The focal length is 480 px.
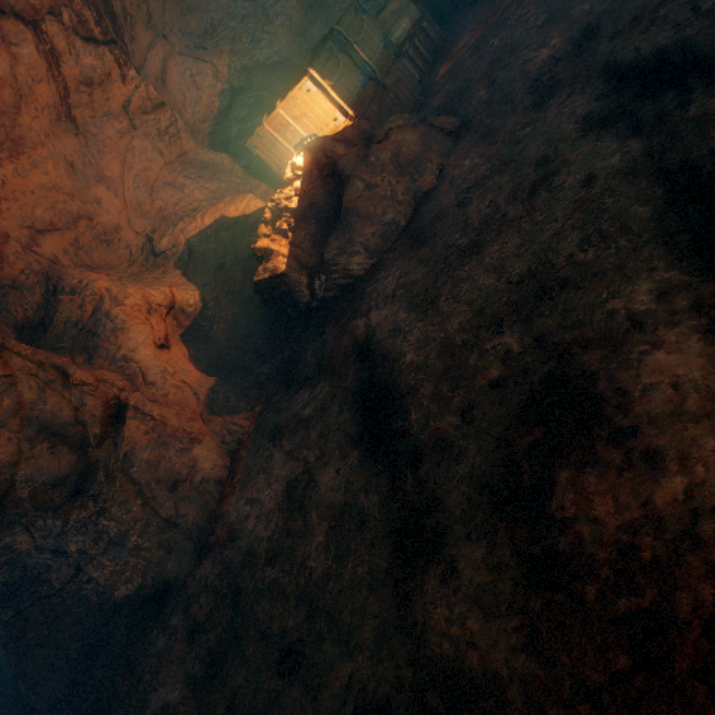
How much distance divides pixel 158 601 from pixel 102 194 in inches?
252

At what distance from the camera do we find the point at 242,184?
31.7 ft

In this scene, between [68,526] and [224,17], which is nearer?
[68,526]

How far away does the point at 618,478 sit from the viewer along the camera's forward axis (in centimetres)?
244

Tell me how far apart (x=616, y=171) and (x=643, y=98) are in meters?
1.00

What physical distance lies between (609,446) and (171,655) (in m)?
4.02

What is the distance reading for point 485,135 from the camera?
5.83 m

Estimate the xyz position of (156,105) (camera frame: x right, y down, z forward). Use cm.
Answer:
(-351, -437, 812)

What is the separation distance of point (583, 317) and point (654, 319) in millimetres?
386

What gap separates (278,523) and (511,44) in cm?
680

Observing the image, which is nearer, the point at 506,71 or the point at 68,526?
the point at 68,526

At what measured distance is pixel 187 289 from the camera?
740 centimetres

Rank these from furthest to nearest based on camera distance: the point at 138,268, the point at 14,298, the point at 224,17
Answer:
the point at 224,17, the point at 138,268, the point at 14,298

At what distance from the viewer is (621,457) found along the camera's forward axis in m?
2.49

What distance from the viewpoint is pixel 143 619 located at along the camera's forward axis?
471 cm

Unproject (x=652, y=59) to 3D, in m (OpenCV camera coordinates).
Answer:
(2.48, -2.54, 4.36)

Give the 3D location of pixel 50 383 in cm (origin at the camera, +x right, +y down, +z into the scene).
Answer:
(-313, 27, 462)

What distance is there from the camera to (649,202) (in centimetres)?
333

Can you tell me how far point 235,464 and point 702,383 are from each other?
4.31 metres

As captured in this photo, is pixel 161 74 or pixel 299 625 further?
pixel 161 74

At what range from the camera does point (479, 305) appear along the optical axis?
391 centimetres

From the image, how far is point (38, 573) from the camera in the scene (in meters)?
5.67

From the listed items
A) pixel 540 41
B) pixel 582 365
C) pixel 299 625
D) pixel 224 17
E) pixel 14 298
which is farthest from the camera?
pixel 224 17
